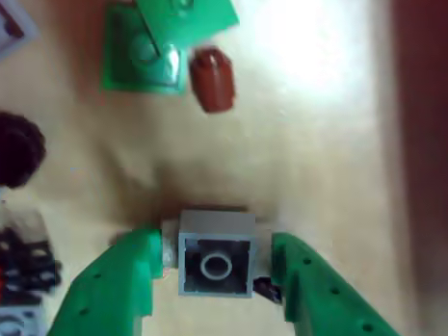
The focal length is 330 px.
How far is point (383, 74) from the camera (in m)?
0.112
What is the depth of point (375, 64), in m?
0.111
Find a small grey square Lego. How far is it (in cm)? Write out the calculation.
Pixel: (218, 244)
Endpoints: (215, 296), (218, 211)
Size in the image = √((218 − 215)² + (296 − 211)²) = 85 px
Real size ≈ 2.9 cm
Distance = focal length × real size ÷ size in the image = 330 × 2.9 ÷ 85 = 11.3 cm
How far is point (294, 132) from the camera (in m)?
0.119
